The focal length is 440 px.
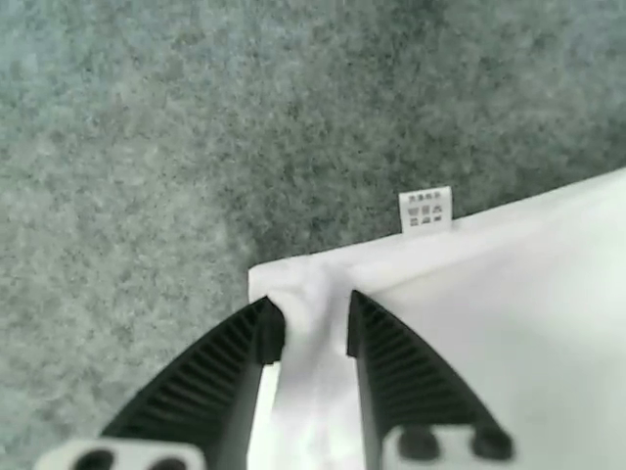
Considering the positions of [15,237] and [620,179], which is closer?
[620,179]

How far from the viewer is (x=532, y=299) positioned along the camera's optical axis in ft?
0.416

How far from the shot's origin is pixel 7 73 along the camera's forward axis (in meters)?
0.136

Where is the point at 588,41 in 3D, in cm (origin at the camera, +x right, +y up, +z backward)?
(7.5, 5.3, -11.9)

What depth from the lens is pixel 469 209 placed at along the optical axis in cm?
12.7

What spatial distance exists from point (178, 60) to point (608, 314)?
144 millimetres

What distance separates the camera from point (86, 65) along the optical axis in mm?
133

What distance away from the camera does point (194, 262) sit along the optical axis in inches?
5.39

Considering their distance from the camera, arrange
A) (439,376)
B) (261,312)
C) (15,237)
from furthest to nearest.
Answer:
1. (15,237)
2. (261,312)
3. (439,376)

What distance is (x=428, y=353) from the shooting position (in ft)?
0.324

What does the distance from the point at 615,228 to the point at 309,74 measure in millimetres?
95

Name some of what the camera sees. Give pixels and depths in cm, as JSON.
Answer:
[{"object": "white shirt", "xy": [509, 324], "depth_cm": 12.8}]

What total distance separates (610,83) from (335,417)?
0.398 ft

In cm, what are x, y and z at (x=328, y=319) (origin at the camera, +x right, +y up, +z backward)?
(0.5, -2.4, -12.8)

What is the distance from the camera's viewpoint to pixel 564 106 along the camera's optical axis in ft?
0.399

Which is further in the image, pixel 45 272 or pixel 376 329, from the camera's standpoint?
pixel 45 272

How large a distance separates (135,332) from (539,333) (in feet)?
0.402

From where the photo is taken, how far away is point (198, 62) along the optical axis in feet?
0.426
